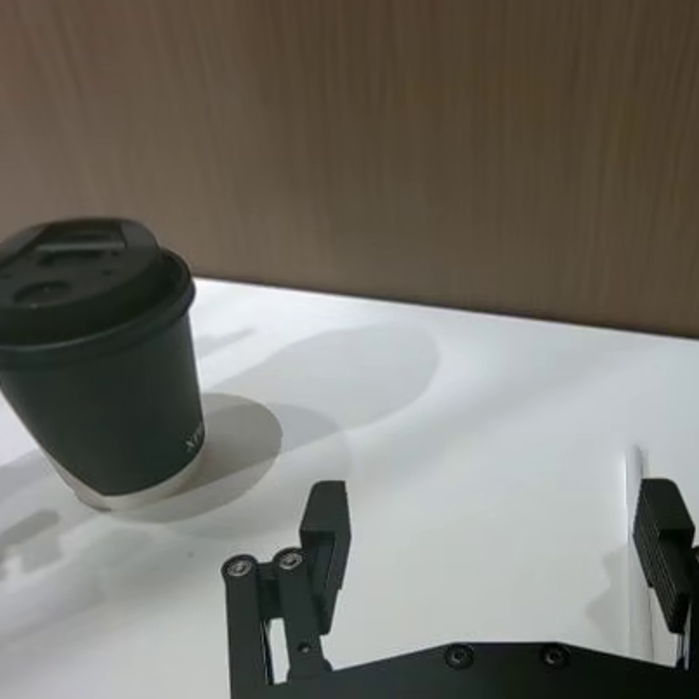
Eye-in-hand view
**Question:** Not the length, the width: how wide is the cup @ (x=84, y=358)? I need it in metres.
**Answer:** 0.118

